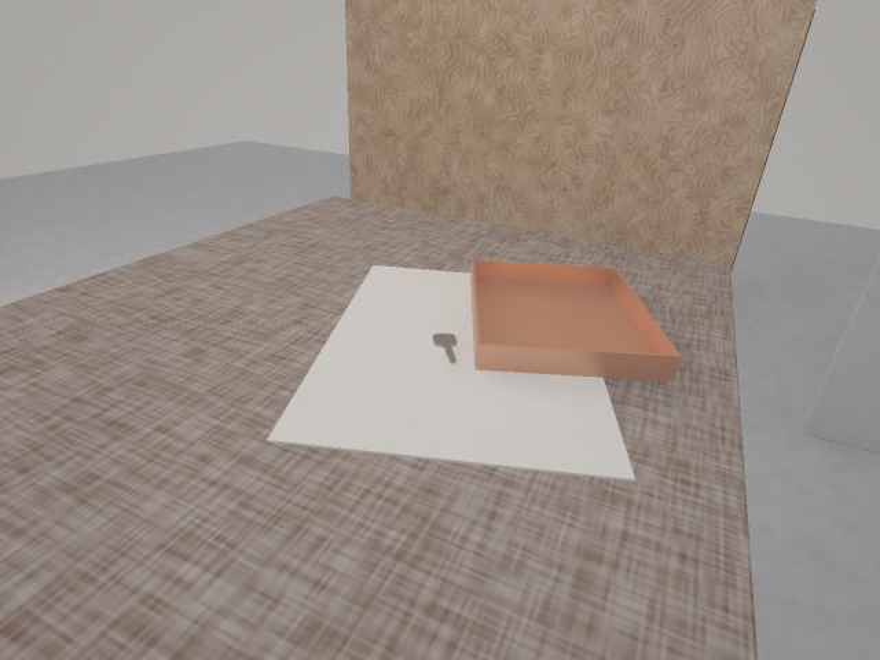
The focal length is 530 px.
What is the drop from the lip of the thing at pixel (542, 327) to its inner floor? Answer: Approx. 2.3 cm
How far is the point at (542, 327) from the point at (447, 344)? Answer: Approx. 10.8 cm
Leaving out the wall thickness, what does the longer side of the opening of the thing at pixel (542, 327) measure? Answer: Approx. 21.0 cm
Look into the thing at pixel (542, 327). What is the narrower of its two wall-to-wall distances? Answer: Approx. 17.1 cm
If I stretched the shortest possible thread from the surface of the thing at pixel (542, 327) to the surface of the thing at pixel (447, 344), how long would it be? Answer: Approx. 1.6 cm
